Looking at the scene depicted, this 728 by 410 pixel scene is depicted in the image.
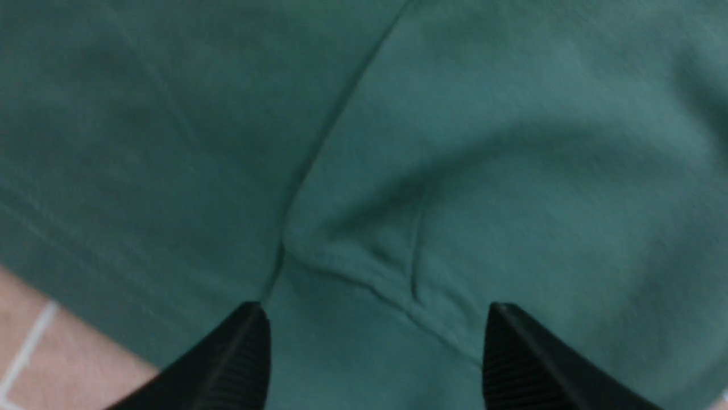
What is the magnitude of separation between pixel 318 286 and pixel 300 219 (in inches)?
0.83

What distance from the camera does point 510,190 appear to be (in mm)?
149

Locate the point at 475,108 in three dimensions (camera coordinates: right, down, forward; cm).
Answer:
(3.1, -2.9, 14.5)

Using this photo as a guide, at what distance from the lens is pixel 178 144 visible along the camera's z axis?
0.475 ft

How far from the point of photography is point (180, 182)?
14.7cm

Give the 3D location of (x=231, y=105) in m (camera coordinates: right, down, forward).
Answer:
(-0.038, -0.030, 0.143)

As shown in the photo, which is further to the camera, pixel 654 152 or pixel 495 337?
pixel 654 152

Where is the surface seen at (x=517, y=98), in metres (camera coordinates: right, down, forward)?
(0.042, -0.032, 0.144)

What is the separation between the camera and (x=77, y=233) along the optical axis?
0.147 meters

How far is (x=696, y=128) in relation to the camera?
14.7 cm

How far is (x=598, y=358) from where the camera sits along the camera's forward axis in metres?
0.161

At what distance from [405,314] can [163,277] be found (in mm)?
73

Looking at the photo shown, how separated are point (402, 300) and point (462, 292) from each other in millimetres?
18

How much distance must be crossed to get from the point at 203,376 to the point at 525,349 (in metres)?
0.056

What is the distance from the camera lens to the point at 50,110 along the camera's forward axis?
0.461 feet

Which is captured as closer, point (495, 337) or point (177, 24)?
point (495, 337)

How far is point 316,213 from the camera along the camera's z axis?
0.150m

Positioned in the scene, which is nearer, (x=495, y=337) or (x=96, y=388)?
(x=495, y=337)

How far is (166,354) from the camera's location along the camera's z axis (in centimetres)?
15.7

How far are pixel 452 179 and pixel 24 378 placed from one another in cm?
14.2
